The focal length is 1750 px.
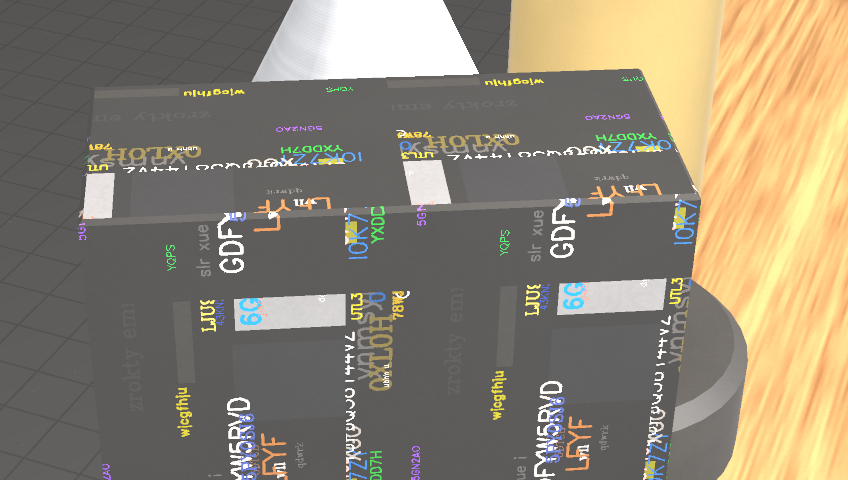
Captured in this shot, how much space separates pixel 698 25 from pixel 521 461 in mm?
142

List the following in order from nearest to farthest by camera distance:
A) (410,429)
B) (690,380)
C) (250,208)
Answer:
(250,208) < (410,429) < (690,380)

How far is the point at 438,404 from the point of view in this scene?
29.1 centimetres

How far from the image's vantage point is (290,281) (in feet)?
0.90

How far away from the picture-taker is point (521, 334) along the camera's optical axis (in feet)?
0.94

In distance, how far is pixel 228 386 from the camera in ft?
0.93

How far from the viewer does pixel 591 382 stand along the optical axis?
292mm

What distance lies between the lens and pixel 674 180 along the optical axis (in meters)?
0.28

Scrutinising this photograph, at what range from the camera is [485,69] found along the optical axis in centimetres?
211.6

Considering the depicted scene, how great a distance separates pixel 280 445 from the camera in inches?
11.49

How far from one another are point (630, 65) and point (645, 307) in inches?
4.97

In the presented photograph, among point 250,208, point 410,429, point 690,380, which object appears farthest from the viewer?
point 690,380

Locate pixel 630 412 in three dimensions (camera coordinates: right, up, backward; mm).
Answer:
(35, -29, -297)

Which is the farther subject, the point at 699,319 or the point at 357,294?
the point at 699,319

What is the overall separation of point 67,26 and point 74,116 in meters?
0.23

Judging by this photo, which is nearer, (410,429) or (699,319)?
(410,429)

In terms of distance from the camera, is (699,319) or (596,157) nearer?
(596,157)

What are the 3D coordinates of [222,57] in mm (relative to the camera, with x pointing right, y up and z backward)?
(-245, 222, -2127)

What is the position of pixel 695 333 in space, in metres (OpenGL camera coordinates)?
(0.073, -0.025, -0.470)

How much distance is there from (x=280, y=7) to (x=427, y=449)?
198.8 centimetres

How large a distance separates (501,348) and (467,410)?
0.045ft

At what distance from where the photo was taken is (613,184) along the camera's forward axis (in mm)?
276
